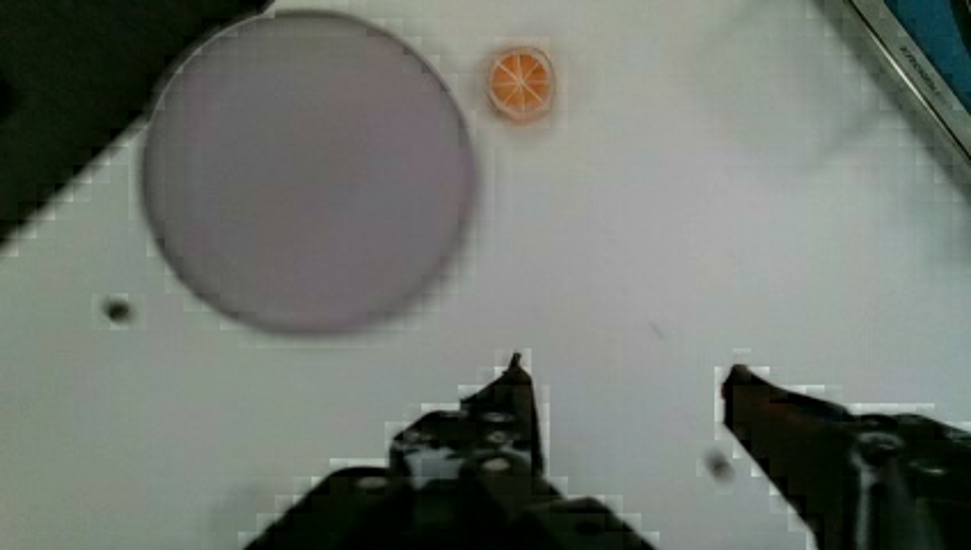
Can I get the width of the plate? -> About 24.3 centimeters
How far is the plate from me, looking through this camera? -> About 52.4 centimeters
